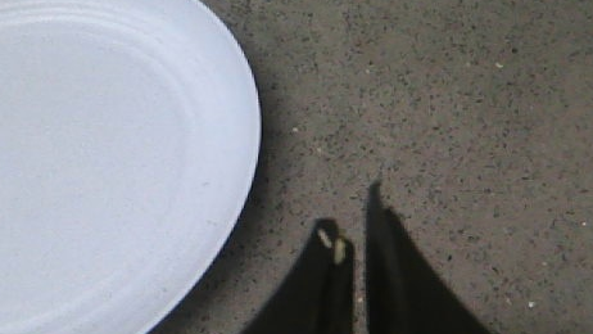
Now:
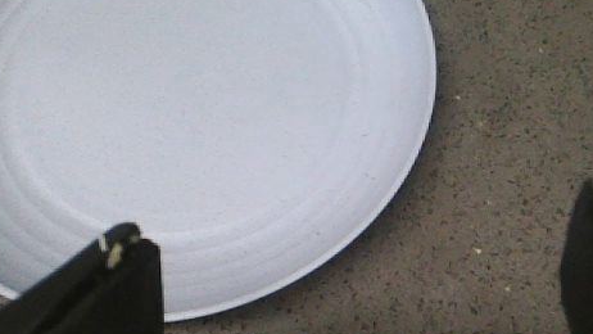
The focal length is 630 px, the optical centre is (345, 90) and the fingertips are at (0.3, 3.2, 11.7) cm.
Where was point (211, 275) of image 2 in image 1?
out of view
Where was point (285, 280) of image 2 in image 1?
out of view
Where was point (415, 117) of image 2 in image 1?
[246, 157]
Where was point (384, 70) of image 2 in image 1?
[217, 118]
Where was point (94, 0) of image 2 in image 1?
out of view
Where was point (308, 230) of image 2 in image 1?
[155, 288]
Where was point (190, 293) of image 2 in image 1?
out of view
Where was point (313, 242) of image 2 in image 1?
[160, 299]
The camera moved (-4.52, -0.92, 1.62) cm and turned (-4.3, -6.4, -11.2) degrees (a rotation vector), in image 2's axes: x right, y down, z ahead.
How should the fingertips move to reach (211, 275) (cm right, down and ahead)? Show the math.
In image 1: out of view, so can't triangulate
Depth ≈ 24.5 cm
Right of the camera = (x - centre x) · depth / focal length = (211 - 345) · 24.5 / 630 = -5.2 cm
Down from the camera = (y - centre y) · depth / focal length = (275 - 90) · 24.5 / 630 = 7.2 cm
Offset = (right, down, depth) - fingertips = (-5.2, 7.2, 24.5) - (0.3, 3.2, 11.7) = (-5.5, 4.0, 12.8) cm
Between the fingers? no
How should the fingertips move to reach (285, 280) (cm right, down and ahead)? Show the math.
In image 1: out of view, so can't triangulate
Depth ≈ 22.4 cm
Right of the camera = (x - centre x) · depth / focal length = (285 - 345) · 22.4 / 630 = -2.1 cm
Down from the camera = (y - centre y) · depth / focal length = (280 - 90) · 22.4 / 630 = 6.8 cm
Offset = (right, down, depth) - fingertips = (-2.1, 6.8, 22.4) - (0.3, 3.2, 11.7) = (-2.4, 3.6, 10.7) cm
Between the fingers? no
